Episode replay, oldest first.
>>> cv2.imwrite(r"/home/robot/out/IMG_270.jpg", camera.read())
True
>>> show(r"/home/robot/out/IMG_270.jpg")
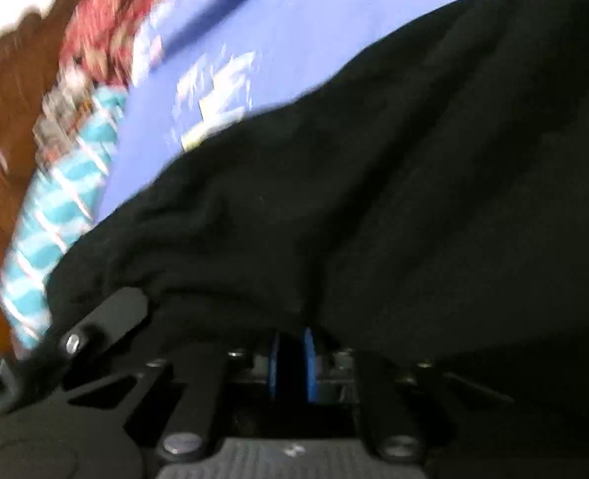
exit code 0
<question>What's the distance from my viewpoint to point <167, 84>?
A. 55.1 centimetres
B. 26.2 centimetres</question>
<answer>A</answer>
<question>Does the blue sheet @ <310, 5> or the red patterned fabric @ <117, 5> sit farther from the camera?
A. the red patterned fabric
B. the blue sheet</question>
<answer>A</answer>
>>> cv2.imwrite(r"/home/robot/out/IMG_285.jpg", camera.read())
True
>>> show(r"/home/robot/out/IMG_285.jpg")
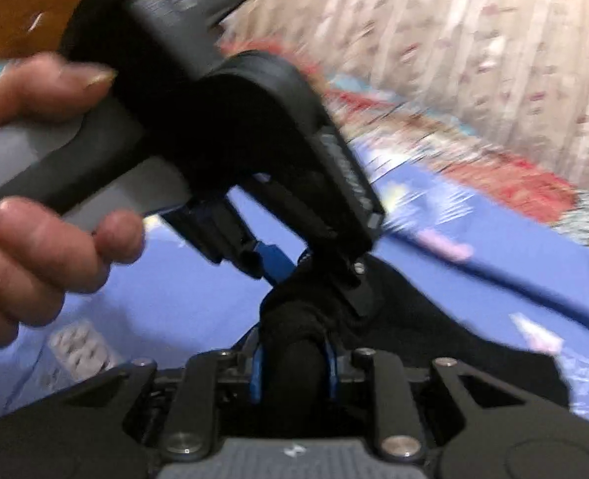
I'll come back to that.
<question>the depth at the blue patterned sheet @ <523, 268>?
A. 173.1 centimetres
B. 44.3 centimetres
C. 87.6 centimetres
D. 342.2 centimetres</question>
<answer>B</answer>
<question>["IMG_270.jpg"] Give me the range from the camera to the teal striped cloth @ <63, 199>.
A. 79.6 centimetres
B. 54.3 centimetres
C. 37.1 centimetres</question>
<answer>B</answer>
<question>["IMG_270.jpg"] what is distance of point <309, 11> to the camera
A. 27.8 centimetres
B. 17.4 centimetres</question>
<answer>A</answer>
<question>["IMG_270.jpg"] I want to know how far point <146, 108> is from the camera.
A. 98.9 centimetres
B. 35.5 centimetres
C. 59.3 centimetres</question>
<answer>C</answer>
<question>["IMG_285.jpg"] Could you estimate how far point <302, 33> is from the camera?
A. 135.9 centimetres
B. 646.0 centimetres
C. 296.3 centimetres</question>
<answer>A</answer>
